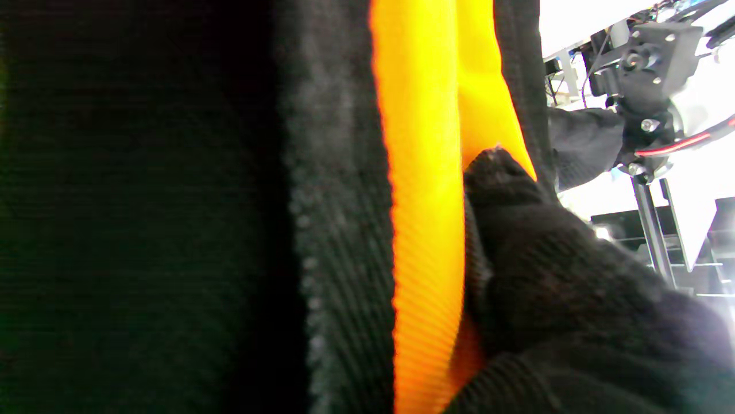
The depth of pixel (80, 124) is 6.6 centimetres.
Pixel (417, 181) has a depth from the camera of 7.5 centimetres.
Seen from the camera, of pixel (517, 71) and pixel (665, 295) the further one is pixel (517, 71).
